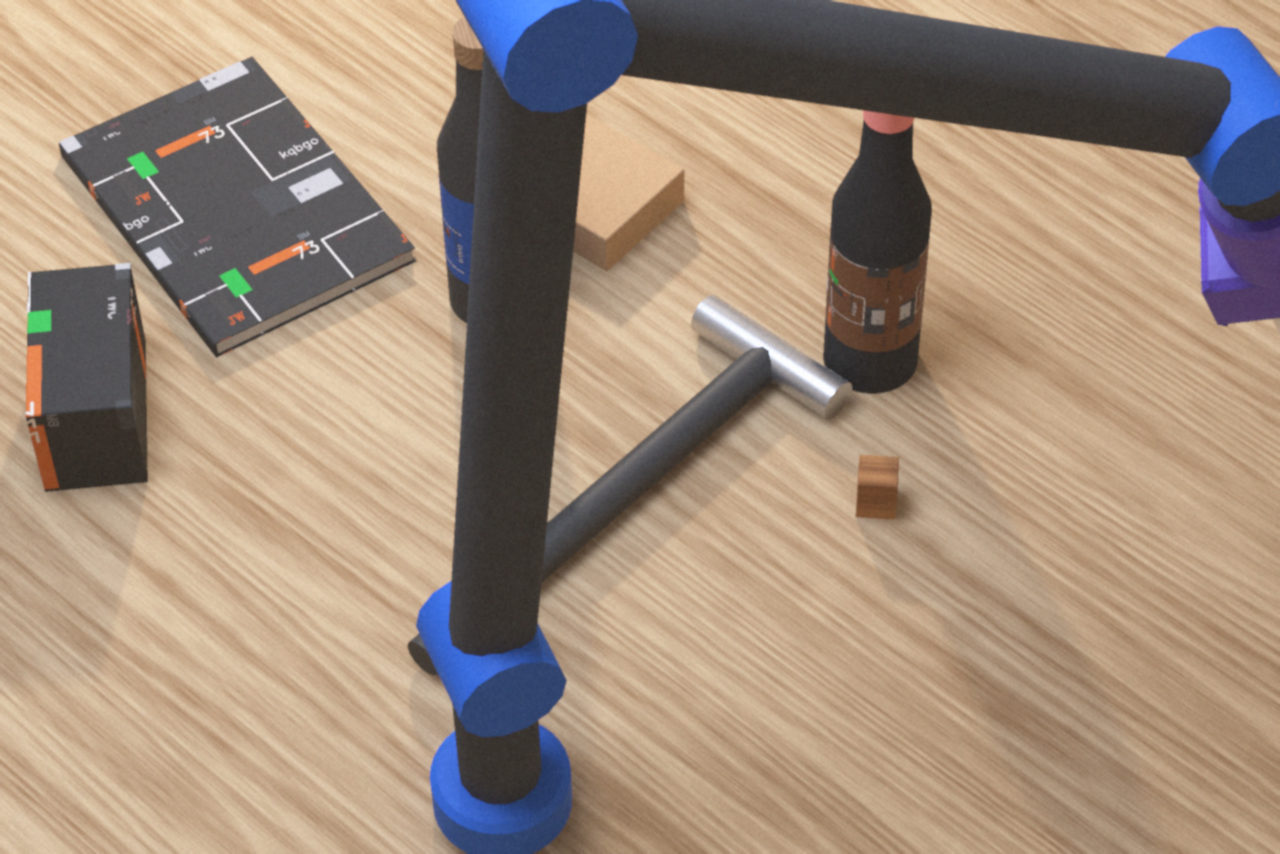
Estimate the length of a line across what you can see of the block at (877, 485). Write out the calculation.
Actual size ≈ 3.8 cm
Opposite edges: (875, 518), (879, 456)
Size in pixels = √((879 − 875)² + (518 − 456)²) = 62 px
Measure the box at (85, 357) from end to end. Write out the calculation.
Actual size ≈ 13.7 cm
Opposite edges: (83, 267), (88, 487)
Size in pixels = √((88 − 83)² + (487 − 267)²) = 220 px
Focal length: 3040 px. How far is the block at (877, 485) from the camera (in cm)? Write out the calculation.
Depth = focal length × actual size ÷ size in pixels = 3040 × 3.8 ÷ 62 = 186.3 cm
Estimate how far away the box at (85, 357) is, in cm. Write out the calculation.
Depth = focal length × actual size ÷ size in pixels = 3040 × 13.7 ÷ 220 = 189.3 cm
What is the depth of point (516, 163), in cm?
130.8
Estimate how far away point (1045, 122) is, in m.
1.404
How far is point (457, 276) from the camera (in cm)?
191.3
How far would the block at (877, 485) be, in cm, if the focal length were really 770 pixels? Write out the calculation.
Depth = focal length × actual size ÷ size in pixels = 770 × 3.8 ÷ 62 = 47.2 cm
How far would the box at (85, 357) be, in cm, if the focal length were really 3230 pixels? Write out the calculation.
Depth = focal length × actual size ÷ size in pixels = 3230 × 13.7 ÷ 220 = 201.1 cm
